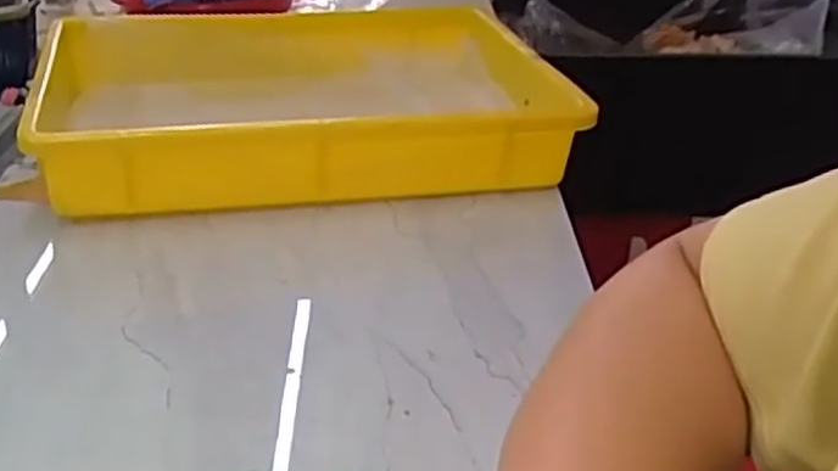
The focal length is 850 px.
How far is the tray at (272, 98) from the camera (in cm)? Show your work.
Endpoints: (17, 127), (596, 108)
True span ≈ 43.4 cm
Span in pixels = √((596 - 17)² + (127 - 108)²) = 579 px
Distance from the camera = focal length × true span / span in pixels = 850 × 43.4 / 579 = 63.7 cm
